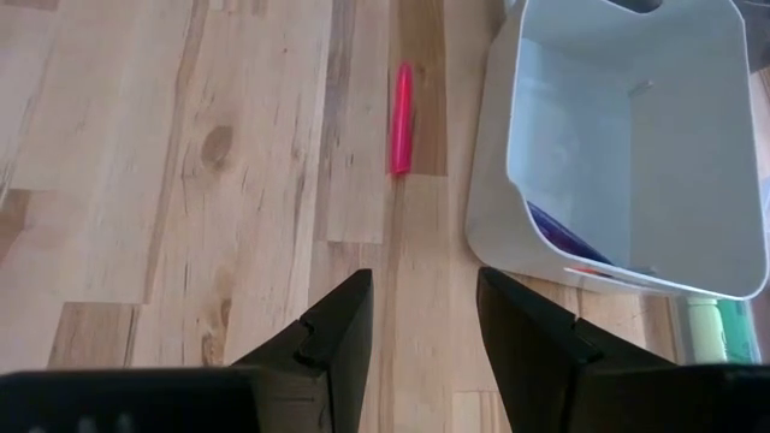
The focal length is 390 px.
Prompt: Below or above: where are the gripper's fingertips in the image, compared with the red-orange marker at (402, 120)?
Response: Below.

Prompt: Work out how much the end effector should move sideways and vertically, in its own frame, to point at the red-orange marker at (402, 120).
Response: 0.4cm left and 2.3cm up.

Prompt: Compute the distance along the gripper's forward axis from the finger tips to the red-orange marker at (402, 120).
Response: About 18.2cm.

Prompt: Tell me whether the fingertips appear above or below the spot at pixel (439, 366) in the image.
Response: Above.

